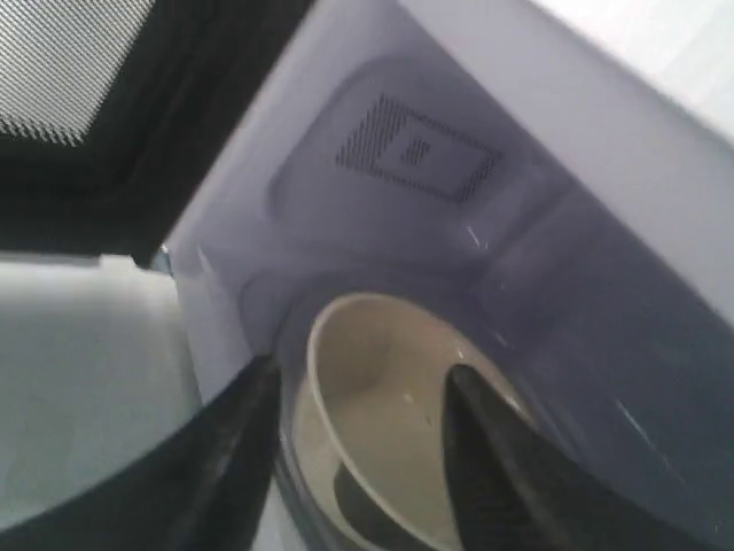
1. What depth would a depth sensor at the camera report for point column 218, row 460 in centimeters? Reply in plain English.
8 centimetres or so.
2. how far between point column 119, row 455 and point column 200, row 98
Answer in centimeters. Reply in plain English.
~17 centimetres
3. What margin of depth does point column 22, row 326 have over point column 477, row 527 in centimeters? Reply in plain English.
It's 18 centimetres farther away.
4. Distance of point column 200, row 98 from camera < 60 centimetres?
Yes
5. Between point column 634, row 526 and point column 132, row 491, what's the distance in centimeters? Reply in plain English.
Best guess: 6 centimetres.
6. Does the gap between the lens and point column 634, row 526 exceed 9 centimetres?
No
